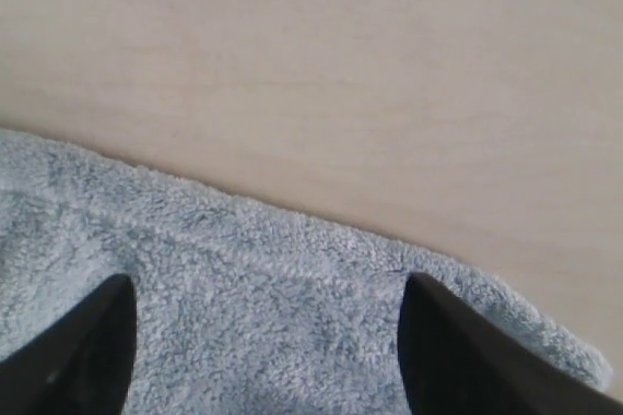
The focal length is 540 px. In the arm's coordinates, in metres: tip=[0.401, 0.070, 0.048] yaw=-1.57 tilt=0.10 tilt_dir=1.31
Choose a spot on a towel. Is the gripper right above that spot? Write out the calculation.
Towel: pixel (269, 304)
Where the gripper would land: (283, 219)
Gap right in the image ≈ -0.004 m
Gap up in the image ≈ -0.031 m
Image right, in the arm's axes = (cos(yaw), sin(yaw)) = (cos(-1.57), sin(-1.57)) = (0.001, -1.000)
Image up, in the arm's axes = (-sin(yaw), cos(yaw)) = (1.000, 0.001)
Move = gap right × image right + gap up × image up = -0.004 × (0.001, -1.000) + (-0.031) × (1.000, 0.001) = (-0.031, 0.004) m
Target = tip + move = (0.401, 0.070) + (-0.031, 0.004) = (0.370, 0.074) m
Distance to move = √((-0.031)² + 0.004²) = 0.031 m
Lined up (within 0.02 m)? 0.031 ≥ 0.02, so no
